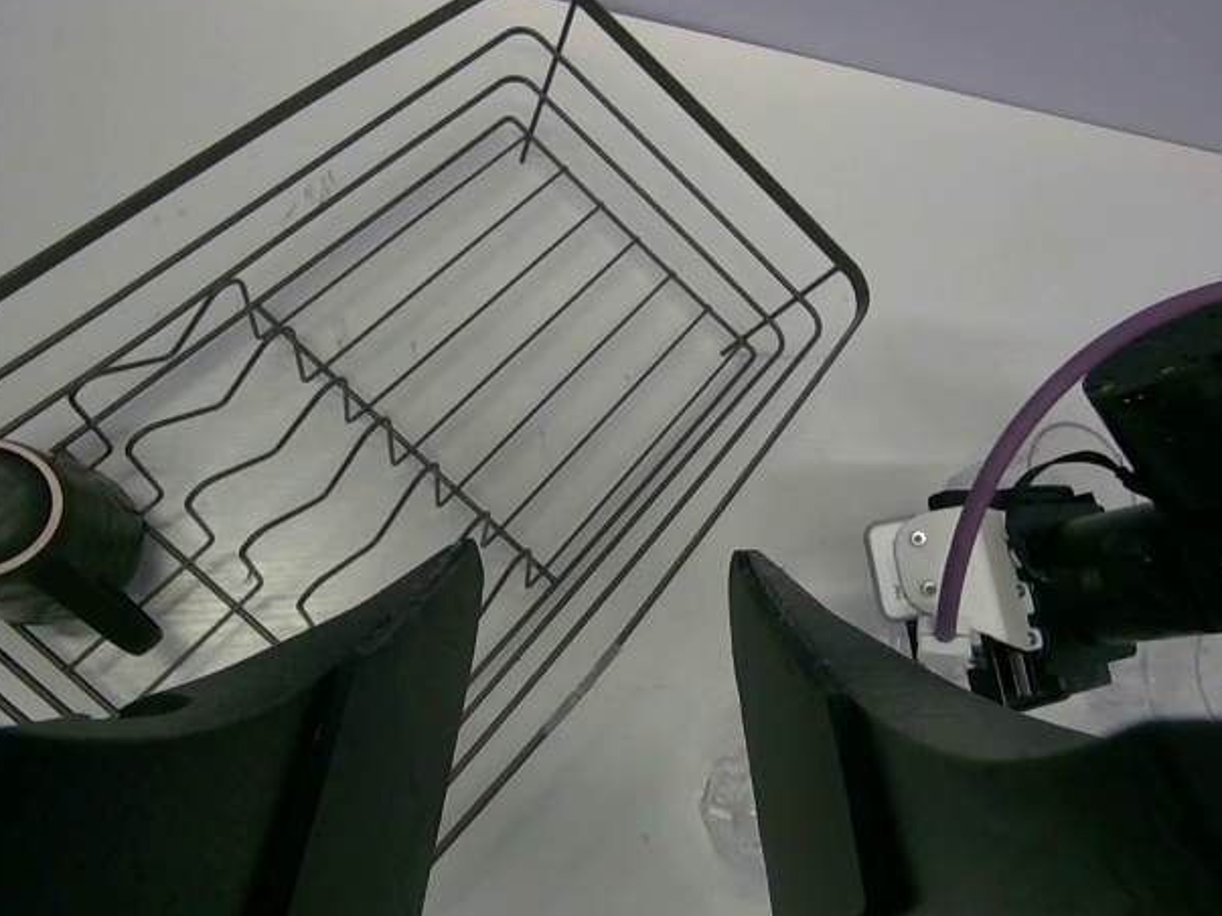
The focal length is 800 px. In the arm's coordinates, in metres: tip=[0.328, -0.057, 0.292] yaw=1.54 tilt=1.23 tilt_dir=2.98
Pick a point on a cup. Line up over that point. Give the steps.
Cup: at (65, 529)
Going straight down, the gripper lands at: (431, 671)
Error right in the picture ≈ -0.142 m
Error up in the picture ≈ 0.037 m
Picture right, in the arm's axes = (cos(yaw), sin(yaw)) = (cos(1.54), sin(1.54)) = (0.031, 1.000)
Picture up, in the arm's axes = (-sin(yaw), cos(yaw)) = (-1.000, 0.031)
Move = error right × picture right + error up × picture up = -0.142 × (0.031, 1.000) + 0.037 × (-1.000, 0.031) = (-0.041, -0.141) m
Goal = tip + move = (0.328, -0.057) + (-0.041, -0.141) = (0.287, -0.198) m
Distance to move = √((-0.041)² + (-0.141)²) = 0.147 m
Lined up to begin with (within 0.02 m)? 0.147 ≥ 0.02, so no
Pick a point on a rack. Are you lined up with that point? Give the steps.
Rack: at (485, 323)
Going straight down, the gripper lands at: (431, 671)
Error right in the picture ≈ 0.011 m
Error up in the picture ≈ 0.194 m
Picture right, in the arm's axes = (cos(yaw), sin(yaw)) = (cos(1.54), sin(1.54)) = (0.031, 1.000)
Picture up, in the arm's axes = (-sin(yaw), cos(yaw)) = (-1.000, 0.031)
Move = error right × picture right + error up × picture up = 0.011 × (0.031, 1.000) + 0.194 × (-1.000, 0.031) = (-0.194, 0.017) m
Goal = tip + move = (0.328, -0.057) + (-0.194, 0.017) = (0.134, -0.040) m
Distance to move = √((-0.194)² + 0.017²) = 0.195 m
Lined up (within 0.02 m)? 0.195 ≥ 0.02, so no
